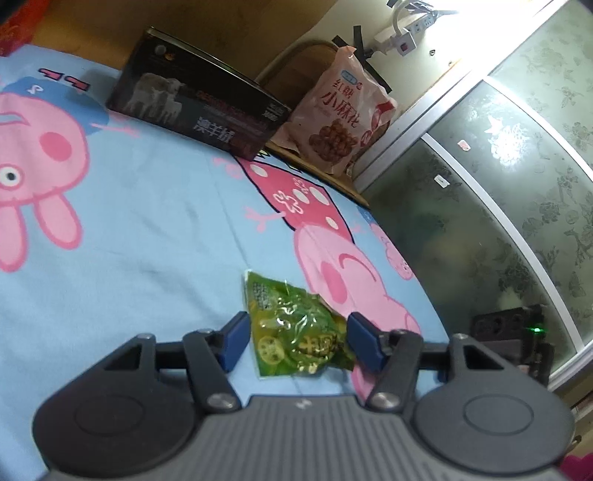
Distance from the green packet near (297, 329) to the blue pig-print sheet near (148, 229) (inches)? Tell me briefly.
Approximately 4.4 inches.
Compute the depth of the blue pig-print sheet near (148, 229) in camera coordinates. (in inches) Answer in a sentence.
It's 5.9 inches away.
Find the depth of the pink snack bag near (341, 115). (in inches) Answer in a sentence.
It's 18.3 inches away.
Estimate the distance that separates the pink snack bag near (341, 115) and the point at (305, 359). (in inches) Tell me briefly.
Somewhere around 17.7 inches.
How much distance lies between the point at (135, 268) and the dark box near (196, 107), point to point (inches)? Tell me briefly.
7.9 inches
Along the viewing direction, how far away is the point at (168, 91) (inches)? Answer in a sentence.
That's 8.4 inches.
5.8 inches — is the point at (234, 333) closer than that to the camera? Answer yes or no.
Yes.
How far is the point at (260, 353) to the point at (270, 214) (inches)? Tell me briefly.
Around 6.2 inches, point to point.
